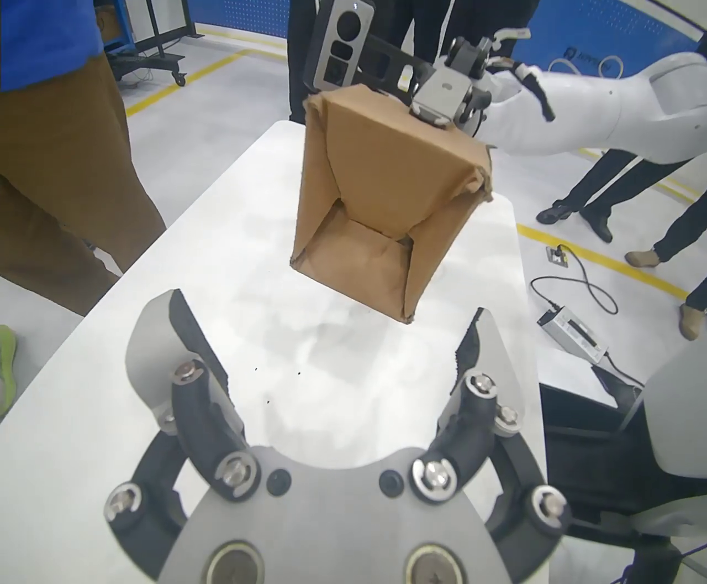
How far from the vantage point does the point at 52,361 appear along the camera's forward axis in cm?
27.3

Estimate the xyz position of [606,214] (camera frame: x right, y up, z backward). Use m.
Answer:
(1.729, 0.526, -1.584)

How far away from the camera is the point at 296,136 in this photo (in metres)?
0.599

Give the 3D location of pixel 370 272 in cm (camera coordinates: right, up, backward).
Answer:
(1.8, 1.3, -14.4)

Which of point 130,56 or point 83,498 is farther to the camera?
point 130,56

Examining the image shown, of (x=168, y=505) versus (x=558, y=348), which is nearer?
(x=168, y=505)

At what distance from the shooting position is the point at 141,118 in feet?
5.337

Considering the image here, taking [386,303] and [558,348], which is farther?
[558,348]

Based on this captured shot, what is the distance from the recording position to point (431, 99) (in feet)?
0.398

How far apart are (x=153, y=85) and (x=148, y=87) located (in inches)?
1.33

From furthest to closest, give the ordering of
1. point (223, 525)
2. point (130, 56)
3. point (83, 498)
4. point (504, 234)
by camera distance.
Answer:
point (130, 56) > point (504, 234) > point (83, 498) > point (223, 525)

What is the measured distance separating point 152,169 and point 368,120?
5.728ft

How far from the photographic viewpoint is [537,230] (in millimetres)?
1551

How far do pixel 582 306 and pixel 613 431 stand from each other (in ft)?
3.072

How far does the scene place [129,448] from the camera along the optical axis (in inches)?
9.66

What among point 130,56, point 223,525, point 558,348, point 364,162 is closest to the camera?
point 223,525

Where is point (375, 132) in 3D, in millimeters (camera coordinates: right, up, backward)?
(13, 58, -91)

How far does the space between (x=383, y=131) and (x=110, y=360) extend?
360mm

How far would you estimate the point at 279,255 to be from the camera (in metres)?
0.407

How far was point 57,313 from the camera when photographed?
89.2 centimetres

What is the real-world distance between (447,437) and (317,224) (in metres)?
0.106

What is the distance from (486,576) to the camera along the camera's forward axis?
0.042m
